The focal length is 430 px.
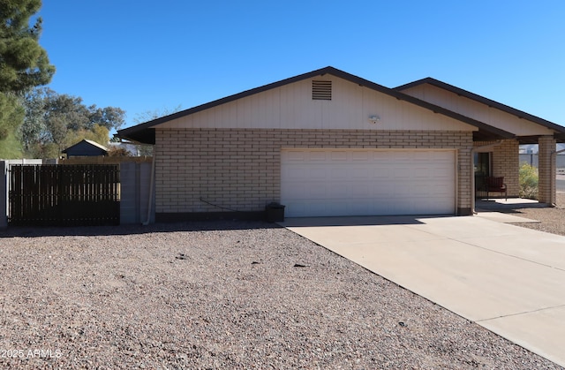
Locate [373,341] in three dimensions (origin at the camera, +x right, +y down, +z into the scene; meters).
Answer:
(0.89, 1.52, 4.18)

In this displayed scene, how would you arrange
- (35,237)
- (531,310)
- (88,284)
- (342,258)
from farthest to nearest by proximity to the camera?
(35,237), (342,258), (88,284), (531,310)

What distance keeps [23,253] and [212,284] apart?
14.1 ft

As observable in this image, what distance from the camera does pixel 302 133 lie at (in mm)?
12789

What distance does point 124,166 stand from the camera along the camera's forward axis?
11883 mm

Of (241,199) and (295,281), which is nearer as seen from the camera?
(295,281)

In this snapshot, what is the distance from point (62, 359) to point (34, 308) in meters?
1.59

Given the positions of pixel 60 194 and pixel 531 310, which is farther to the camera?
pixel 60 194

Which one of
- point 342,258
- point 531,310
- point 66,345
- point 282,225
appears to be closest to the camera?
point 66,345

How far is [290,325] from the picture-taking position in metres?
4.53

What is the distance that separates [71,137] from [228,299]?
171 feet

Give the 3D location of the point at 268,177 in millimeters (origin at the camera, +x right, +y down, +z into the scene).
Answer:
(-403, -208, 12648)

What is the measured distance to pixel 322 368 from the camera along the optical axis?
3.61m

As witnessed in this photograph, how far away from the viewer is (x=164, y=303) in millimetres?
5176

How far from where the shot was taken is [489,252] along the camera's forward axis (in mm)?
8211

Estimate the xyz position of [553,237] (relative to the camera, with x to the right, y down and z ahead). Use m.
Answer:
(6.33, 1.21, 10.02)

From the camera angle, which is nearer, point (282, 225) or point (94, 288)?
point (94, 288)

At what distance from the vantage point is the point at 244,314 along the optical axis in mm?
4812

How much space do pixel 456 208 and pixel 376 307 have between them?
983cm

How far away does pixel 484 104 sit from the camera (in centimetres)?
1728

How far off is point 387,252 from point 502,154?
14390 mm

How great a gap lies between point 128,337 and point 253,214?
851 cm

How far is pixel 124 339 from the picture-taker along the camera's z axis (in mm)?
4074
